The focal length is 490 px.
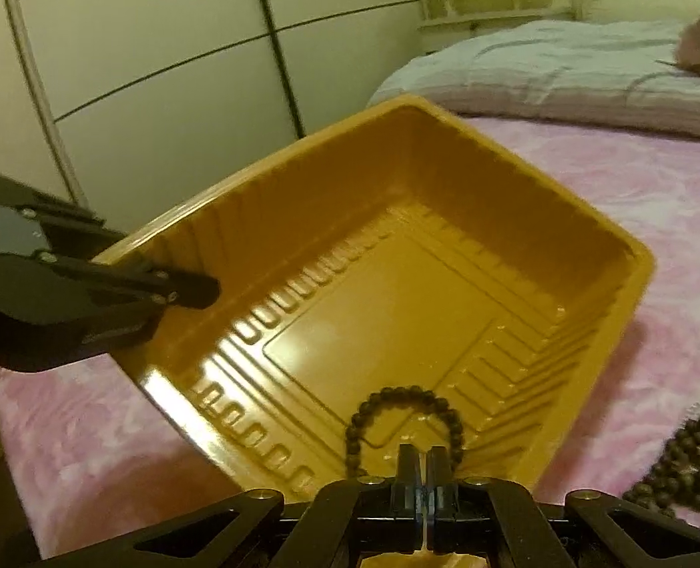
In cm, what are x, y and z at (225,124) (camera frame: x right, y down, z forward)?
(-44.7, -56.3, 165.3)

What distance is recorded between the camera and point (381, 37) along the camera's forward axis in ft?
6.608

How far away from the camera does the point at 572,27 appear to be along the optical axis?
1024mm

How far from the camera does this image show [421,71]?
907mm

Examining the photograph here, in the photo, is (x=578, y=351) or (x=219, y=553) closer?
(x=219, y=553)

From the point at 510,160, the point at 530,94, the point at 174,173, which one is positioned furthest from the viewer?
the point at 174,173

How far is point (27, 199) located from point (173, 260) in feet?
0.275

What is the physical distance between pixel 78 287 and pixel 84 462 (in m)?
0.211

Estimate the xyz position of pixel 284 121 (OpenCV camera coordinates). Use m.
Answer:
(-0.258, -0.619, 1.810)

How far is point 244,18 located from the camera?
1587 millimetres

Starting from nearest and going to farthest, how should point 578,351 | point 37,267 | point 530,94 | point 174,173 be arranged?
1. point 37,267
2. point 578,351
3. point 530,94
4. point 174,173

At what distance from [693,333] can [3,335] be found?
367 mm

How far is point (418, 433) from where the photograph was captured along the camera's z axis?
0.246 meters

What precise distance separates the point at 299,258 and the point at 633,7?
176.7 cm

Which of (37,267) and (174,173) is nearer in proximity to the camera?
(37,267)

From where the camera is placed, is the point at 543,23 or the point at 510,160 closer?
the point at 510,160

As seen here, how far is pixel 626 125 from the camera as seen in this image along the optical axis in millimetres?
618

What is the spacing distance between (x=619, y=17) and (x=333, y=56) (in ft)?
3.658

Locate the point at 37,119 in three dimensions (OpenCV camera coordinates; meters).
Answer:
(-0.938, -0.506, 1.208)

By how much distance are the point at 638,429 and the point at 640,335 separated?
88 mm

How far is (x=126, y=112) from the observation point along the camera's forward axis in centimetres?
140.5

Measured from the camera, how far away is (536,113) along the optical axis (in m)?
0.717

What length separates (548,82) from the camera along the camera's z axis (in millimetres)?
685
